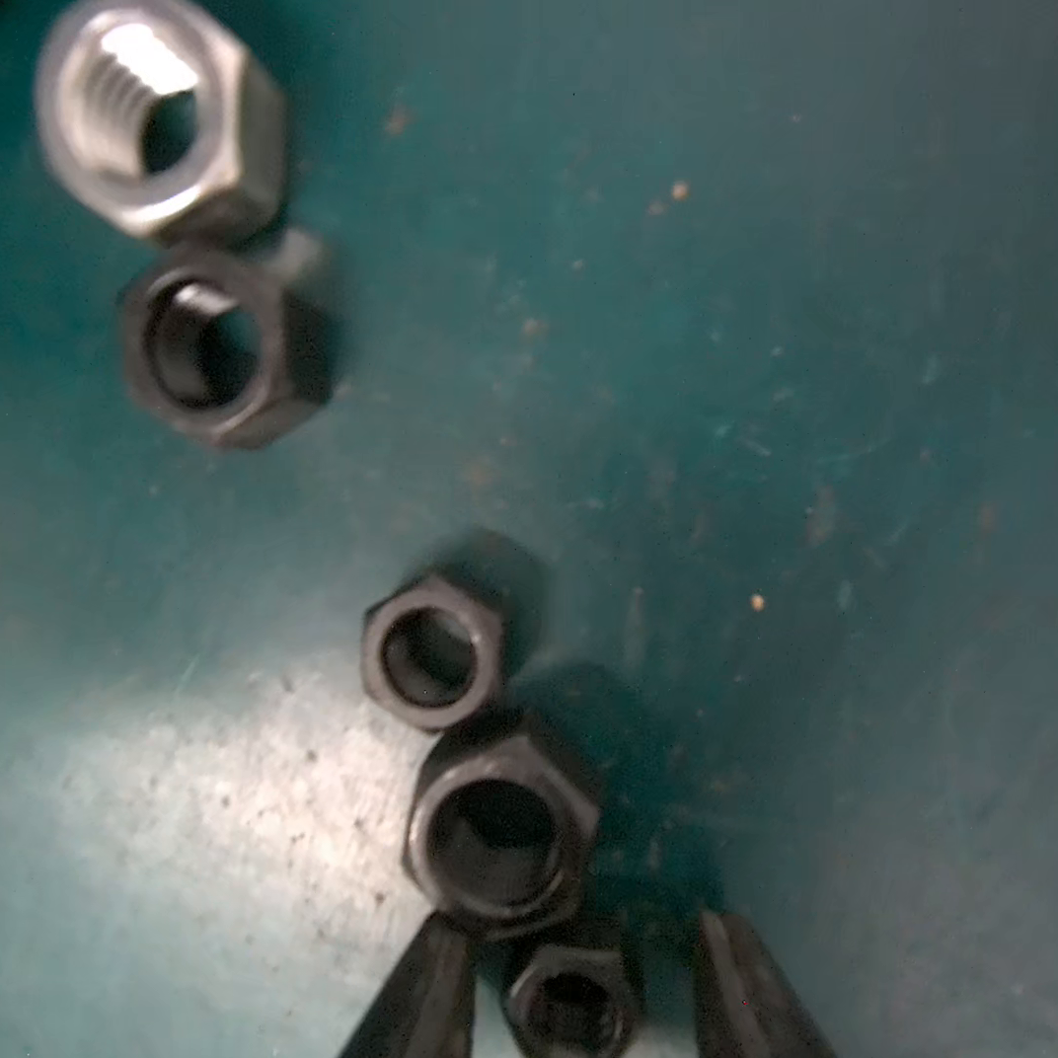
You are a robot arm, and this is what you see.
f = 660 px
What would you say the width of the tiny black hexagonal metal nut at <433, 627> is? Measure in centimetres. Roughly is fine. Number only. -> 2
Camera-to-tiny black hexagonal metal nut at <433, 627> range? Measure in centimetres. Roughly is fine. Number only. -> 9
